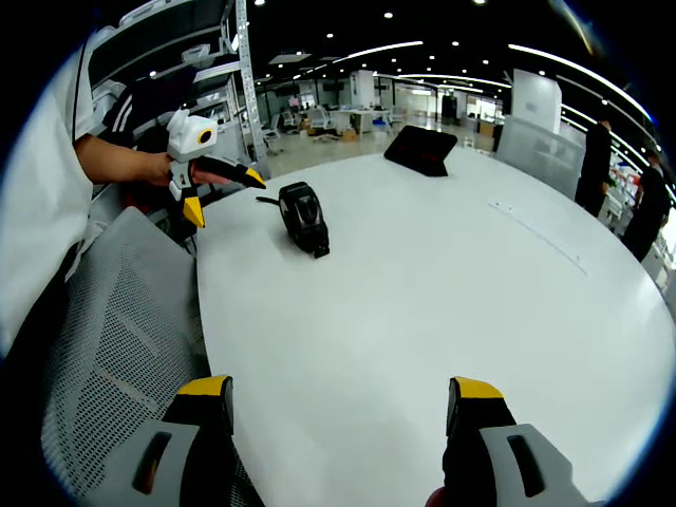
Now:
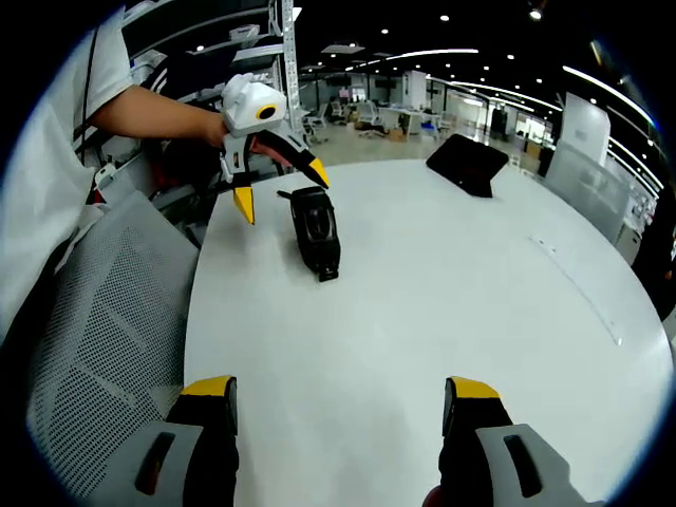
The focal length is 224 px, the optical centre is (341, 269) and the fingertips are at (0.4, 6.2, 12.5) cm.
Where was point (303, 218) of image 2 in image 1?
[294, 207]
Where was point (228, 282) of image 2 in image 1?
[233, 275]
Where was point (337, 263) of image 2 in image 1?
[327, 241]
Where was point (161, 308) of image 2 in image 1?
[169, 314]
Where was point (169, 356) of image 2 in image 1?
[185, 357]
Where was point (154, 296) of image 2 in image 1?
[161, 302]
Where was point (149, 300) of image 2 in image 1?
[157, 306]
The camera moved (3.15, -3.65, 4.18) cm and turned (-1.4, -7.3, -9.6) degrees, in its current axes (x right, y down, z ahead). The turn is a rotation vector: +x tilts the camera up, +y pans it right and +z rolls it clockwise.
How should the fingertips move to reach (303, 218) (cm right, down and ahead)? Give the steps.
Same point in image 1: (294, 207)
Lens distortion: small
Without the rotation = (294, 207) rotated by (1.4, 7.3, 9.6) degrees = (334, 198)
Shift in x = 334 - 303 = 31 px
Pixels from centre = 334 - 341 = -7 px
Depth = (focal length * move right - pixels from centre * move ahead) / shift = (224 * 3.15 - (-7) * 4.18) / 31 = (705.6 - (-29.26)) / 31 = 734.86 / 31 = 23.7 cm
Right of the camera ≈ -4.1 cm
Down from the camera ≈ -5.6 cm
Offset = (right, down, depth) - fingertips = (-4.1, -5.6, 23.7) - (0.4, 6.2, 12.5) = (-4.5, -11.8, 11.2) cm
Between the fingers? no
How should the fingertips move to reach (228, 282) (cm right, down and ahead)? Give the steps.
Same point in image 1: (233, 275)
Lens distortion: small
Without the rotation = (233, 275) rotated by (1.4, 7.3, 9.6) degrees = (267, 254)
Shift in x = 267 - 228 = 39 px
Pixels from centre = 267 - 341 = -74 px
Depth = (focal length * move right - pixels from centre * move ahead) / shift = (224 * 3.15 - (-74) * 4.18) / 39 = (705.6 - (-309.32)) / 39 = 1014.92 / 39 = 26.0 cm
Right of the camera ≈ -14.4 cm
Down from the camera ≈ 1.7 cm
Offset = (right, down, depth) - fingertips = (-14.4, 1.7, 26.0) - (0.4, 6.2, 12.5) = (-14.8, -4.5, 13.5) cm
Between the fingers? no
